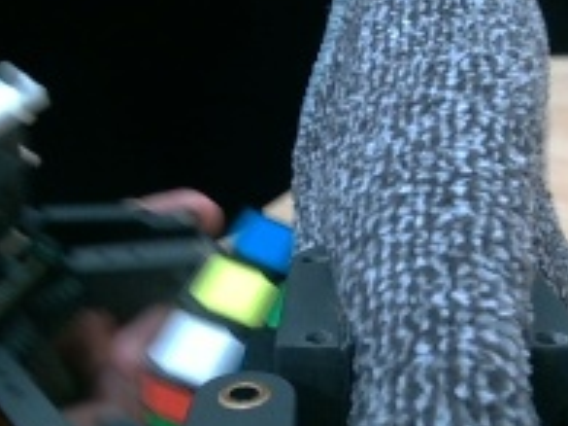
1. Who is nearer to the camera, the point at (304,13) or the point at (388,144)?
the point at (388,144)
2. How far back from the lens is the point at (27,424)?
165 mm
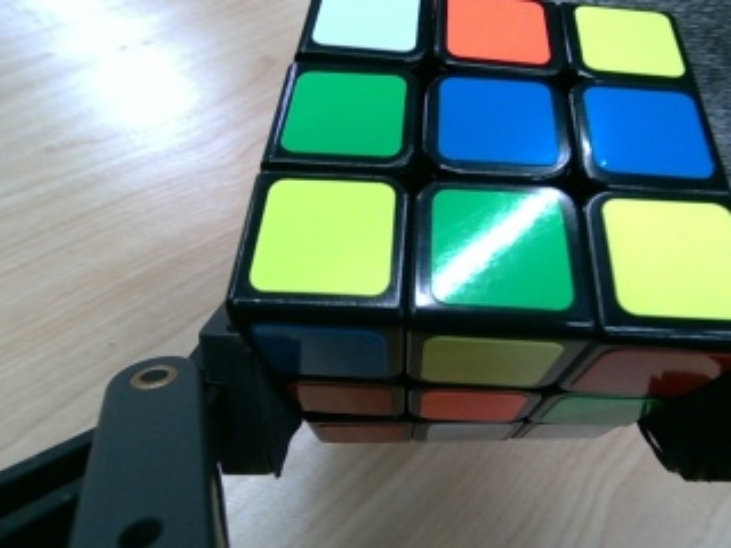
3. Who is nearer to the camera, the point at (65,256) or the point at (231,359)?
the point at (231,359)
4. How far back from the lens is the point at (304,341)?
64 mm
